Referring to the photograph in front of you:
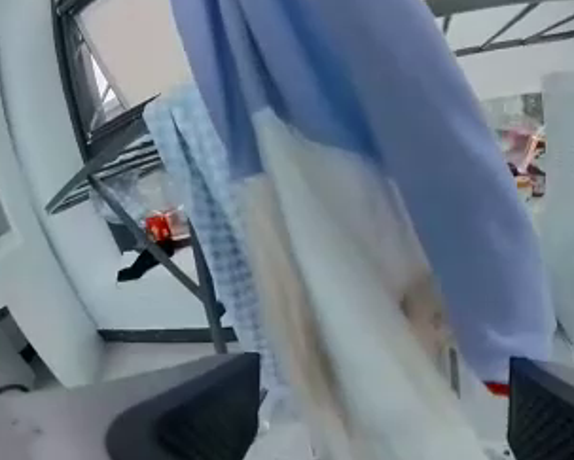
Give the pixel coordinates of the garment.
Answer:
(345, 184)

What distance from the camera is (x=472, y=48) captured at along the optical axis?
0.486m

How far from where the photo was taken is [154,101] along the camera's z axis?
38.6cm

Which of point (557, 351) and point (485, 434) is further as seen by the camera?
point (557, 351)

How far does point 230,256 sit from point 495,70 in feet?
3.861

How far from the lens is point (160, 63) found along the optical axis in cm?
133.4

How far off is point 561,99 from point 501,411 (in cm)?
88.1

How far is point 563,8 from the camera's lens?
0.604 m

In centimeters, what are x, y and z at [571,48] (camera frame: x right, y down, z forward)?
(109.0, -77.8, 65.9)

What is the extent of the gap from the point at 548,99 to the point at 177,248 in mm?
1718

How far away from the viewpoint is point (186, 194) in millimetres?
412

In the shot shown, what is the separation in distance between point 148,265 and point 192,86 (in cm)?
132.2

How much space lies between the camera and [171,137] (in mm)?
390

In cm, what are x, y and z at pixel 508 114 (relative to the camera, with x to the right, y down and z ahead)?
(93.7, -52.6, 94.6)

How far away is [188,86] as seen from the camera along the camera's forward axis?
14.24 inches

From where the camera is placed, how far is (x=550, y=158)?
0.591 m
